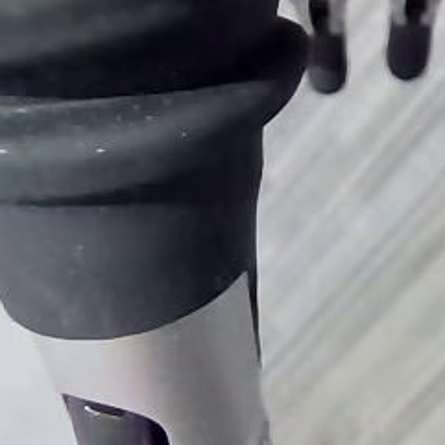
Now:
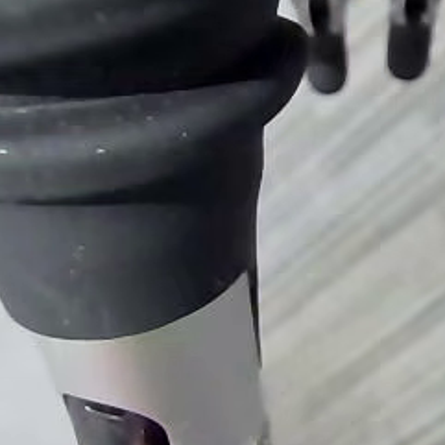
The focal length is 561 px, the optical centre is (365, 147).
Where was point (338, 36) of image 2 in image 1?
on the gripper
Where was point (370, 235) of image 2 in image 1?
[417, 256]
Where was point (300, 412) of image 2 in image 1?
out of view
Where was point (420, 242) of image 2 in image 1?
out of view
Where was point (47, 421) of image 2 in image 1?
out of view
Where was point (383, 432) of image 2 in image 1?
out of view
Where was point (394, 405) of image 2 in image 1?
out of view
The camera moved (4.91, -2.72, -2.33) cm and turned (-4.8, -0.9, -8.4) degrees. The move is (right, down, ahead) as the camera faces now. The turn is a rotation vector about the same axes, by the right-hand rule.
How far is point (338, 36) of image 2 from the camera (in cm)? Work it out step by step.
In image 1: it moves with the camera, so can't triangulate
Depth by eye ≈ 17.3 cm
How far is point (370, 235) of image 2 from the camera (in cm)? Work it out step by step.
In image 1: (417, 256)
Lens distortion: small
With the camera's turn undone = (417, 256) rotated by (4.8, 0.9, 8.4) degrees = (412, 215)
Disparity in x = 412 - 370 = 42 px
Pixels from centre = 412 - 365 = 47 px
Depth = (focal length × move right - pixels from centre × move ahead) / disparity = (561 × 4.91 - 47 × (-2.33)) / 42 = (2754.51 - (-109.51)) / 42 = 2864.02 / 42 = 68.2 cm
